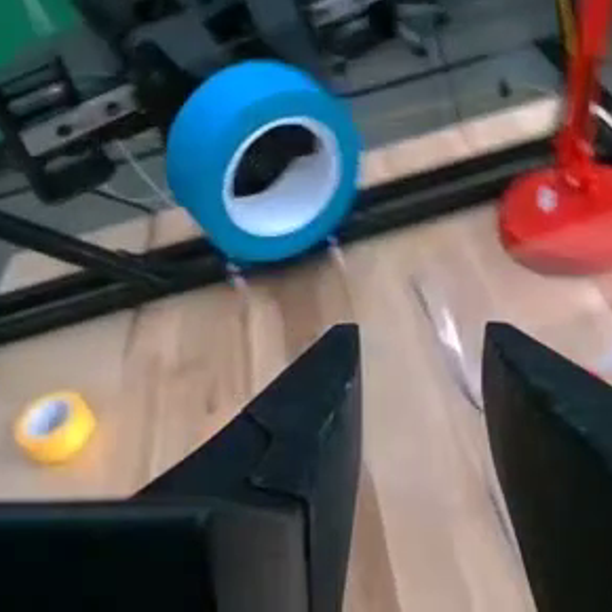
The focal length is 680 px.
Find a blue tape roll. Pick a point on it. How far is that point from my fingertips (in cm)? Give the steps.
Where the fingertips would meet: at (431, 348), depth: about 10.9 cm
Blue tape roll: at (260, 96), depth: about 20.5 cm
Ahead = object depth - fingertip depth = 20.5 - 10.9 = 9.6 cm
Right of the fingertips: about -4.2 cm
Down from the fingertips: about -6.0 cm
Straight-line distance = sqrt(ahead^2 + right^2 + down^2) = sqrt(9.6^2 + (-4.2)^2 + (-6.0)^2) = 12.1 cm
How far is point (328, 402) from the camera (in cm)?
7.7
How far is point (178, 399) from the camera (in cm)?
60.9
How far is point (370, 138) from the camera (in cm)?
281.9
